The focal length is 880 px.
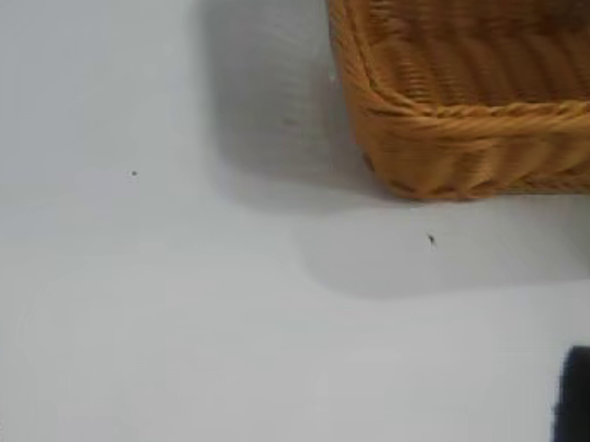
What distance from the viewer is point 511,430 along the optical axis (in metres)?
0.401

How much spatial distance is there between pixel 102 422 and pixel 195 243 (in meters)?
0.109

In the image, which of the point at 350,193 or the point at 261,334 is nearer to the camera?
the point at 261,334

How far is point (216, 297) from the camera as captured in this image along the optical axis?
43.5cm

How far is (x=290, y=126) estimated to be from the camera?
1.696 ft

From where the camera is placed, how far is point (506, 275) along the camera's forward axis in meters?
0.456

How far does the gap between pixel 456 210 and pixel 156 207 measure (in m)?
0.163

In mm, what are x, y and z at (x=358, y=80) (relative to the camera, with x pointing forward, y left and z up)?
(414, -30, 66)

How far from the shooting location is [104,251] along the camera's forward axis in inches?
17.59

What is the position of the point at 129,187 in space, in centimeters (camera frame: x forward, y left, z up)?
(47.6, 9.0, 1.8)

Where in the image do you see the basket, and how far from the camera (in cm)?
[563,49], 56.2 cm

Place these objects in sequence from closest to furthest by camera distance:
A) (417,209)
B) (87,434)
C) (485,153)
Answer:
(87,434) → (485,153) → (417,209)

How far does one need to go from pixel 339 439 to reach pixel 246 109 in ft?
0.713

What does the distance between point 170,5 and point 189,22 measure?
0.022 meters

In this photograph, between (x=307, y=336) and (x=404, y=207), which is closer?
(x=307, y=336)

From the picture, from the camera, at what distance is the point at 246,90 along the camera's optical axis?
536 millimetres

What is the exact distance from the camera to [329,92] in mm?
537

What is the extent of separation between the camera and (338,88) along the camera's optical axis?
0.539 m
